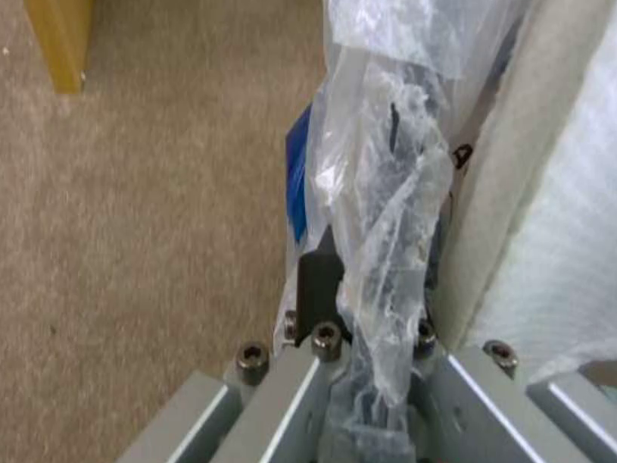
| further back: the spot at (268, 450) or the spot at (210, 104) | the spot at (210, 104) |
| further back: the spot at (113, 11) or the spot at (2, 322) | the spot at (113, 11) |
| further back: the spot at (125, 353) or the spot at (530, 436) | the spot at (125, 353) |
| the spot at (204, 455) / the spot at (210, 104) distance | 46.9cm |
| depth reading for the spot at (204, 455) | 7.2cm |
